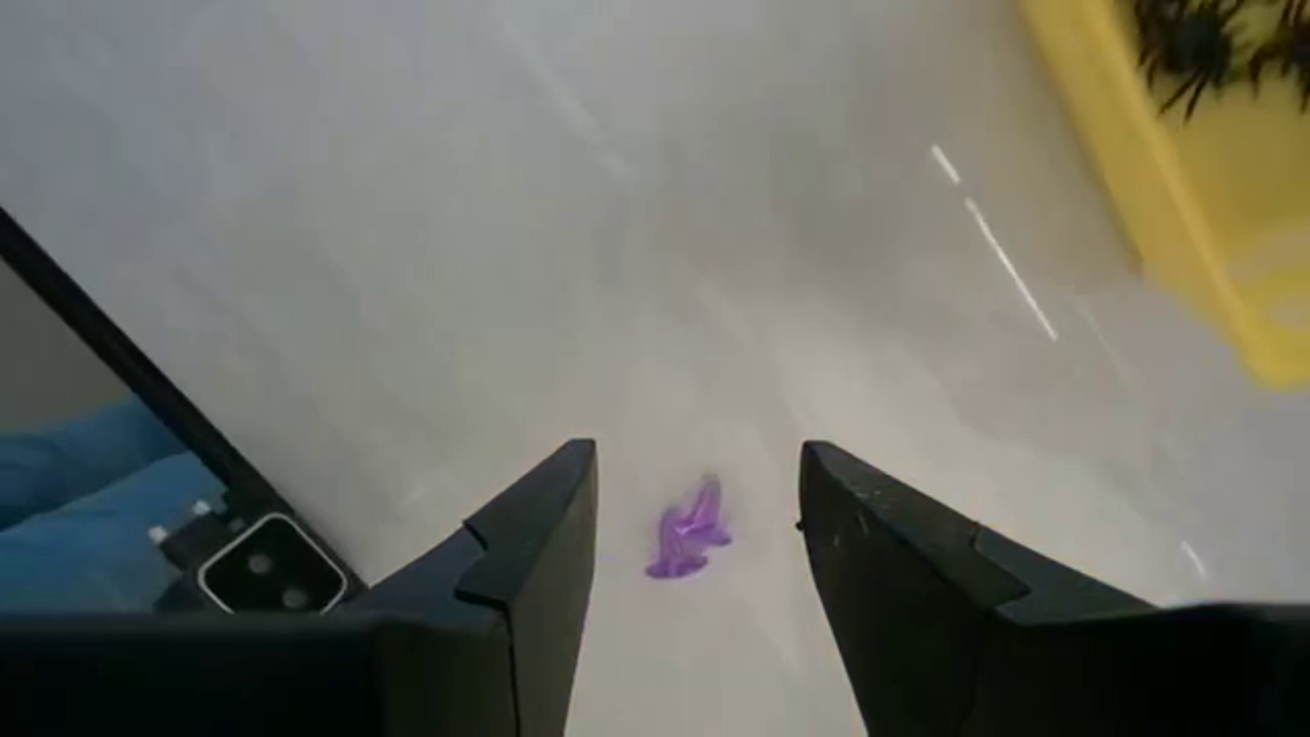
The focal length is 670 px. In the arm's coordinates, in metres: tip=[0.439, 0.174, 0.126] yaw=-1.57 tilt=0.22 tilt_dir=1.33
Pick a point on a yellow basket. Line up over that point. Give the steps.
Yellow basket: pixel (1208, 177)
Where the gripper would land: (760, 313)
Offset right in the image ≈ 0.124 m
Offset up in the image ≈ 0.046 m
Image right, in the arm's axes = (cos(yaw), sin(yaw)) = (cos(-1.57), sin(-1.57)) = (0.001, -1.000)
Image up, in the arm's axes = (-sin(yaw), cos(yaw)) = (1.000, 0.001)
Move = offset right × image right + offset up × image up = 0.124 × (0.001, -1.000) + 0.046 × (1.000, 0.001) = (0.046, -0.124) m
Goal = tip + move = (0.439, 0.174) + (0.046, -0.124) = (0.485, 0.050) m
Distance to move = √(0.046² + (-0.124)²) = 0.132 m
Already lined up (within 0.02 m)? 0.132 ≥ 0.02, so no
